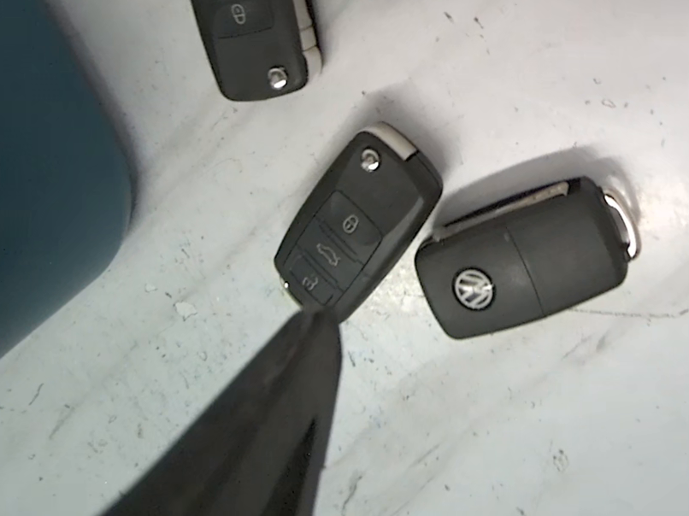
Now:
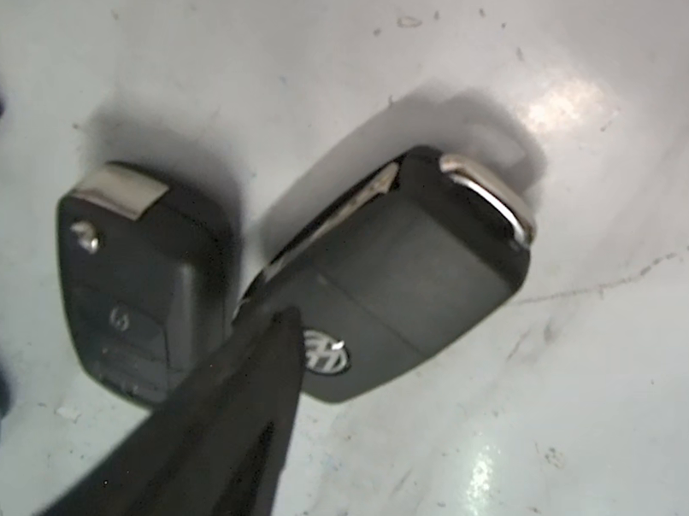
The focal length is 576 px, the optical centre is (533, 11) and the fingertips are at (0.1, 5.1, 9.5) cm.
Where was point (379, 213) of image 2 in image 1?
[561, 203]
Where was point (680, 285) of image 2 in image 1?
out of view
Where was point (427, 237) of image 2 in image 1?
[585, 228]
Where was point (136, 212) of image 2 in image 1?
[404, 155]
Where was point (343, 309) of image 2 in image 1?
[510, 261]
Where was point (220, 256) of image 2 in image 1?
[431, 204]
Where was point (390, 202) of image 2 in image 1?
[569, 199]
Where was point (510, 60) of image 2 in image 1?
[656, 144]
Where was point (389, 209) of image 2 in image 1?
[568, 203]
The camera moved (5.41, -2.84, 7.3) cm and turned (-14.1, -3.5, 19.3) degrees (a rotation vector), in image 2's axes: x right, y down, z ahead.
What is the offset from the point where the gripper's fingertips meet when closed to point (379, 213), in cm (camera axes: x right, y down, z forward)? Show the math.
Match in image 1: (561, 203)
Lens distortion: small
Without the rotation = (561, 203) rotated by (14.1, 3.5, -19.3) degrees = (630, 33)
Shift in x = 630 - 379 = 251 px
Pixels from centre = 630 - 533 = 97 px
Depth = (focal length * move right - pixels from centre * move ahead) / shift = (576 * 5.41 - 97 * 7.3) / 251 = (3116.16 - 708.1) / 251 = 2408.06 / 251 = 9.6 cm
Right of the camera: about -2.6 cm
Down from the camera: about 3.1 cm
From the fingertips = (right, down, depth) - fingertips = (-2.6, 3.1, 9.6) - (0.1, 5.1, 9.5) = (-2.7, -2.0, 0.1) cm
Between the fingers? maybe
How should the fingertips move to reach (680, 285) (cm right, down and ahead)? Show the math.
Match in image 1: out of view, so can't triangulate
Estimated depth: about 11.6 cm
Right of the camera: about 3.0 cm
Down from the camera: about 5.2 cm
From the fingertips = (right, down, depth) - fingertips = (3.0, 5.2, 11.6) - (0.1, 5.1, 9.5) = (2.9, 0.1, 2.1) cm
Between the fingers? no
